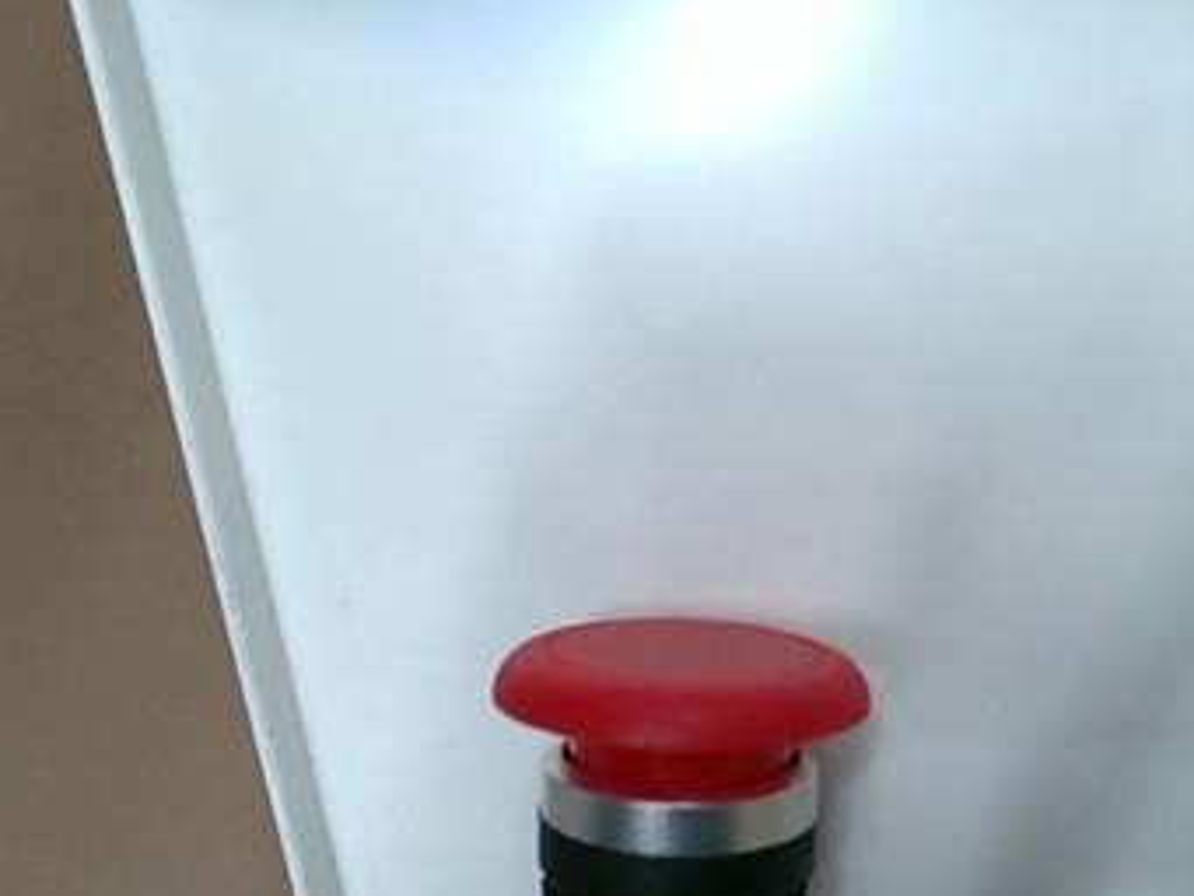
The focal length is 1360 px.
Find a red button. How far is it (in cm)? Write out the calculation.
Position in the image: (674, 708)
Edge pixels: (502, 710), (866, 710)
Span in the image = 866 − 502 = 364 px
True span ≈ 3.8 cm
Depth = focal length × true span ÷ span in the image = 1360 × 3.8 ÷ 364 = 14.2 cm
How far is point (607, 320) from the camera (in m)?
0.152
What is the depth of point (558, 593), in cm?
16.2
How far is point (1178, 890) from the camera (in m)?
0.161
